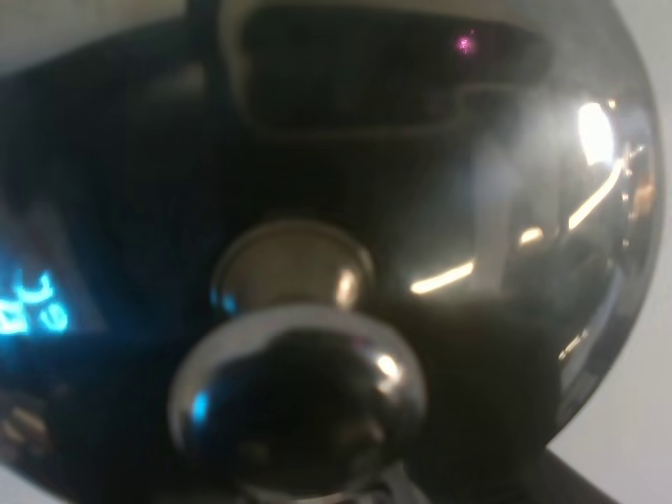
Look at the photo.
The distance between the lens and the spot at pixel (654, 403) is 23.2cm.
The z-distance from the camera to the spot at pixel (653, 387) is 22.9cm.
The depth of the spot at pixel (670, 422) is 23.6cm.
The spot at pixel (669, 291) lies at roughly 21.1cm from the camera.
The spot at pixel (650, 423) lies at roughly 23.6cm from the camera.
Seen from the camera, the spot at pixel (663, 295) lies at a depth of 21.2cm.
